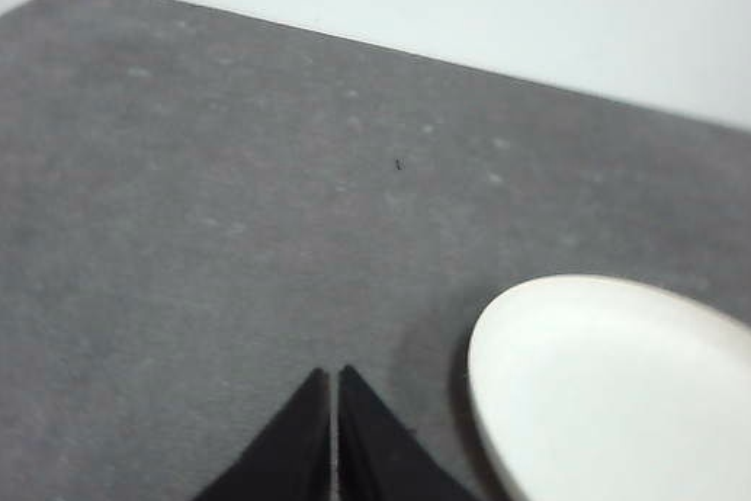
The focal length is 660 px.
**Question:** Q: lateral offset of the matte cream-white round plate at (632, 408) from the end effector's fingertips.
[a] 0.140 m right
[b] 0.140 m left
**Answer:** a

**Question:** how far do I still have to push forward to be even with the matte cream-white round plate at (632, 408)
[a] 0.038 m
[b] 0.019 m
[c] 0.078 m
[d] 0.159 m
**Answer:** d

**Question:** Relative to the claw's center line in the wrist camera, how far up or down is the matte cream-white round plate at (632, 408)?
[a] 0.119 m down
[b] 0.119 m up
**Answer:** a

